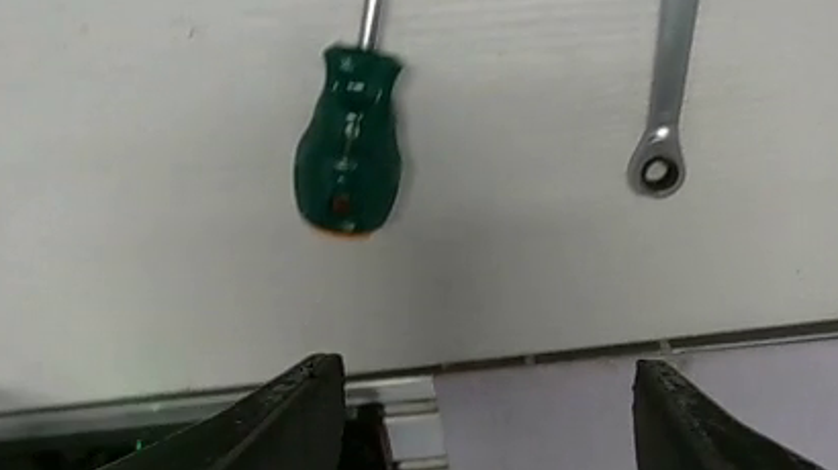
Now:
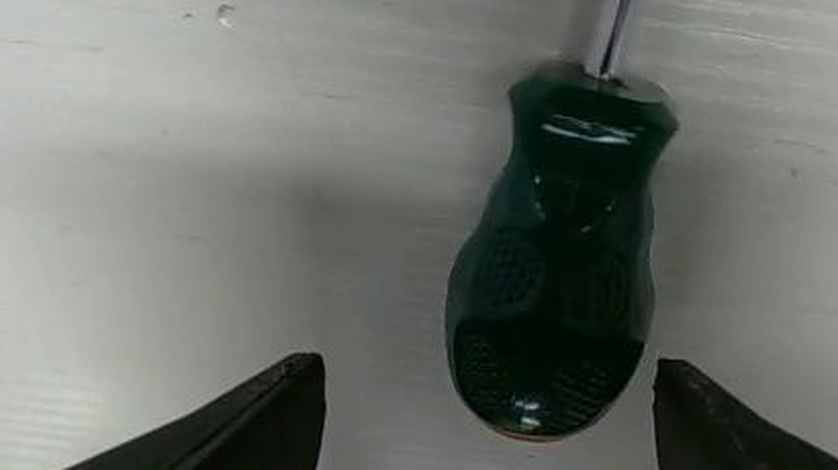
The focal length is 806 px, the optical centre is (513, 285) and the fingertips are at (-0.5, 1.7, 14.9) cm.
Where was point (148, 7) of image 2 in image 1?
[154, 39]
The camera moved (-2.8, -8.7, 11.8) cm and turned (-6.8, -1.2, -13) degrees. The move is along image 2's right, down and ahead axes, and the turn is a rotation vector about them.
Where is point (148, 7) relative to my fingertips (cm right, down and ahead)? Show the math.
Match in image 1: (154, 39)
Lens distortion: small
With the camera's turn undone = (154, 39) rotated by (6.8, 1.2, 13) degrees = (234, -144)
Disparity in y = -144 - 7 = -151 px
Pixels from centre = -144 - 285 = -429 px
Depth = (focal length * move down - pixels from centre * move ahead) / disparity = (806 * (-8.7) - (-429) * 11.8) / (-151) = (-7012.2 - (-5062.2)) / (-151) = -1950 / (-151) = 12.9 cm
Right of the camera = (x - centre x) * depth / focal length = (148 - 513) * 12.9 / 806 = -5.8 cm
Down from the camera = (y - centre y) * depth / focal length = (7 - 285) * 12.9 / 806 = -4.4 cm
From the fingertips = (right, down, depth) - fingertips = (-5.8, -4.4, 12.9) - (-0.5, 1.7, 14.9) = (-5.3, -6.1, -2.0) cm
Between the fingers? no
